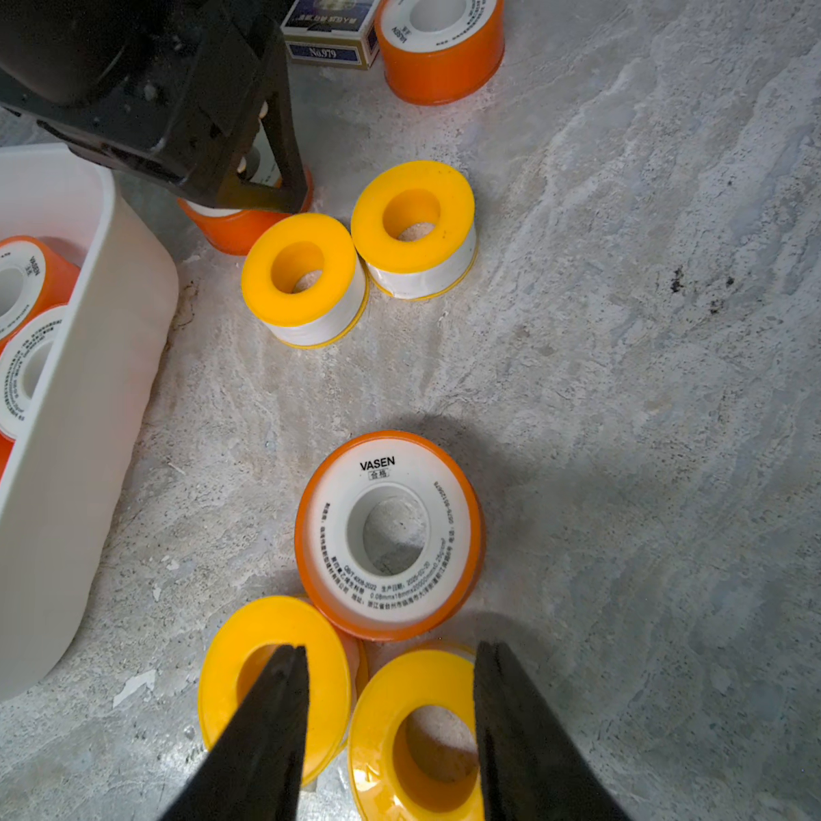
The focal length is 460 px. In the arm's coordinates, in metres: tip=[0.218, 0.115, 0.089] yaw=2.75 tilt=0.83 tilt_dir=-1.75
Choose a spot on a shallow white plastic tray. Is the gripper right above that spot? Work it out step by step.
Shallow white plastic tray: pixel (112, 425)
Where the gripper would land: (424, 637)
Gap right in the picture ~ -0.142 m
Gap up in the picture ~ 0.077 m
Picture right, in the arm's axes = (cos(yaw), sin(yaw)) = (cos(2.75), sin(2.75)) = (-0.924, 0.382)
Picture up, in the arm's axes = (-sin(yaw), cos(yaw)) = (-0.382, -0.924)
Move = gap right * picture right + gap up * picture up = -0.142 * (-0.924, 0.382) + 0.077 * (-0.382, -0.924) = (0.102, -0.125) m
Goal = tip + move = (0.218, 0.115) + (0.102, -0.125) = (0.320, -0.010) m
Distance to move = sqrt(0.102**2 + (-0.125)**2) = 0.161 m
Lined up (within 0.02 m)? 0.161 >= 0.02, so no
